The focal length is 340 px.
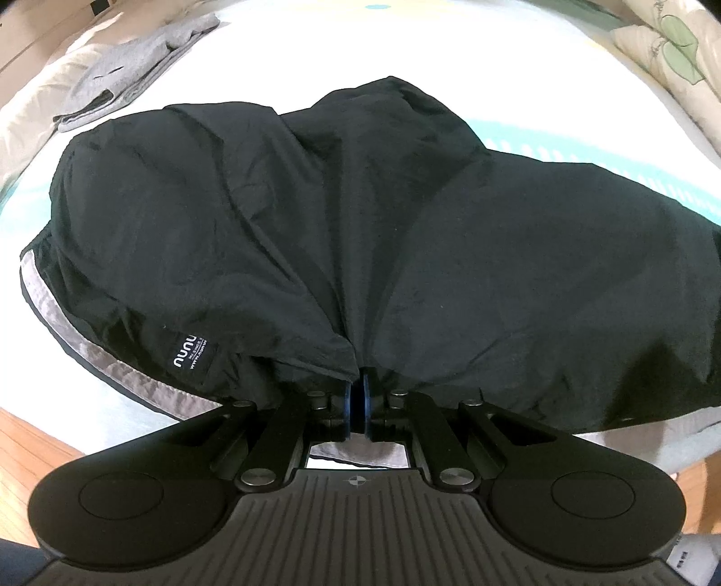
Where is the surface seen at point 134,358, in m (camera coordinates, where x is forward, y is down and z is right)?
(0.152, 0.026, -0.127)

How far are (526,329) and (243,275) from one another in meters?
0.143

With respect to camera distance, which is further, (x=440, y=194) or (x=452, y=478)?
(x=440, y=194)

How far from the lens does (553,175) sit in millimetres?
199

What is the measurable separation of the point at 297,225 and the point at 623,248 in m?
0.206

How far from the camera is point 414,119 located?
196mm

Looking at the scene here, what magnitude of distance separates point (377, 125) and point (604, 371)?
0.631ft

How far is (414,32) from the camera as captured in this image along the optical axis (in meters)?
0.375

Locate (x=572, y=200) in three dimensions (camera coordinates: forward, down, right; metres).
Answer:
(0.190, -0.074, 0.139)

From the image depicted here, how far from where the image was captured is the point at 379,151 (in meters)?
0.179

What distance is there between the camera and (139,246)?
6.28 inches

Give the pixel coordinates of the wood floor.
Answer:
(27, 442)

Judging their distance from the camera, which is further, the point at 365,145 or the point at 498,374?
the point at 365,145

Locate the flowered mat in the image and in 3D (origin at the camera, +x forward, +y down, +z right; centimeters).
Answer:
[518, 63], at (33.8, -33.9, 20.8)

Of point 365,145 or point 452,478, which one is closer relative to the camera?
point 452,478

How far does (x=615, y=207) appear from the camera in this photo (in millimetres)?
189

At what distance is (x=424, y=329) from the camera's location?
0.509ft

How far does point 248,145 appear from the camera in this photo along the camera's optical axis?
0.178m

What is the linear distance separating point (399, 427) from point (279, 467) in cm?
4.4
